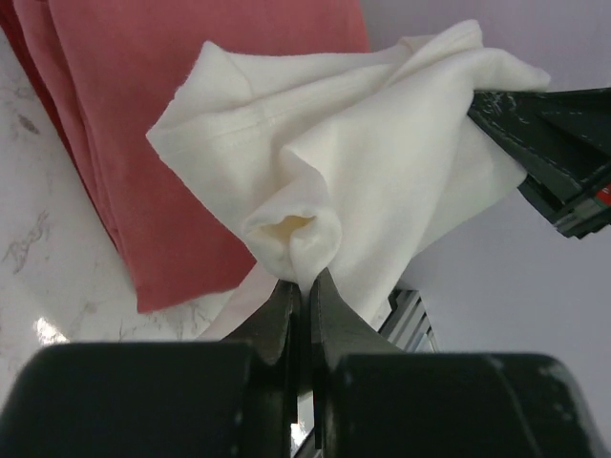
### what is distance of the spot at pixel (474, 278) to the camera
Measured from the camera, the spot at pixel (474, 278) is 20.2 inches away.

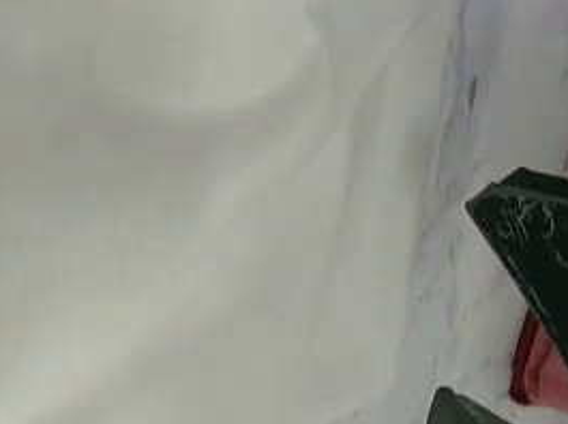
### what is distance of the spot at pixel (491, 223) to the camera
Measured from the camera, the spot at pixel (491, 223) is 10.8 inches away.

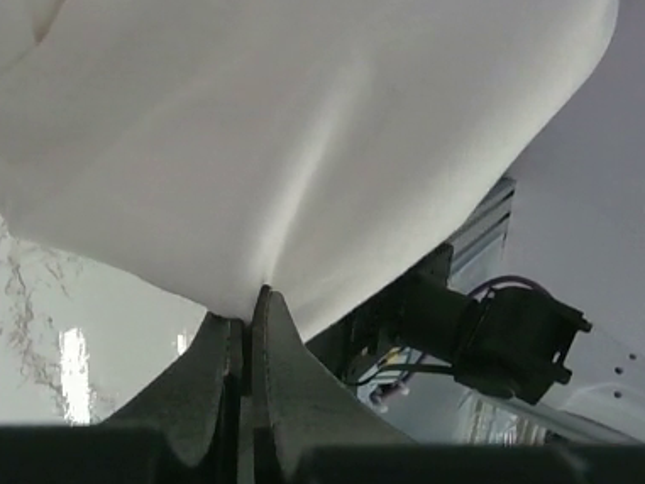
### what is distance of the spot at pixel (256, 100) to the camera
Measured from the camera, the spot at pixel (256, 100) is 6.9 inches away.

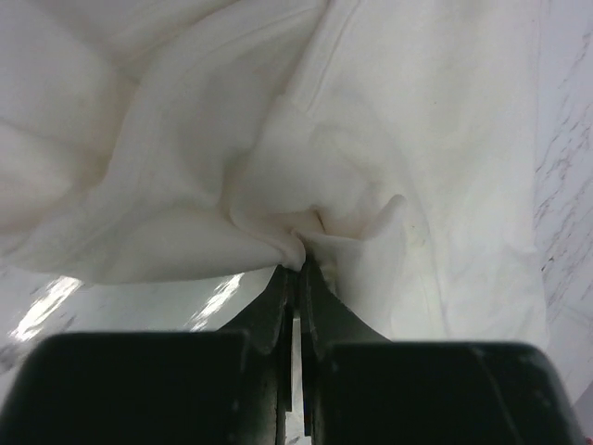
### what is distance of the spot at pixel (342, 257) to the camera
Measured from the camera, the spot at pixel (342, 257) is 6.3 inches away.

